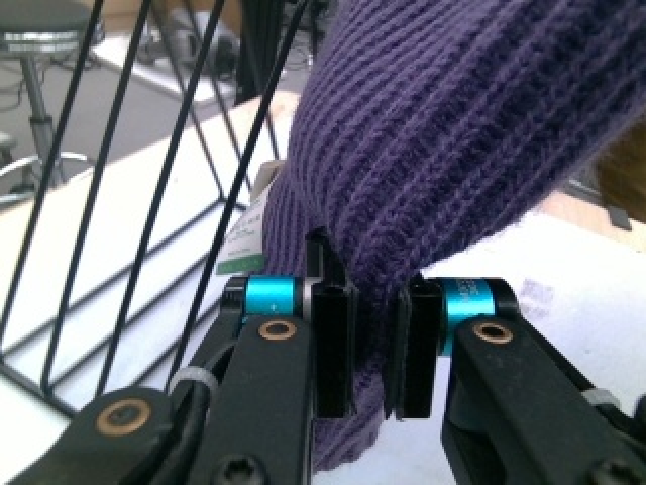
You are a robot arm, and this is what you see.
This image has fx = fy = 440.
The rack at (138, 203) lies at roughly 33.1 cm from the camera.
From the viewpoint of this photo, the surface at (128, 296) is 19.2 cm away.
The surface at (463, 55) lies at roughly 7.0 cm from the camera.
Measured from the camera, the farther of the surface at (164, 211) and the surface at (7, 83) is the surface at (7, 83).
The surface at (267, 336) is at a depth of 7.1 cm.
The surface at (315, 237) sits 9.5 cm from the camera.
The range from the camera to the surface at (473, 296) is 8.5 cm.
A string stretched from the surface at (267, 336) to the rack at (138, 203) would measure 29.6 cm.
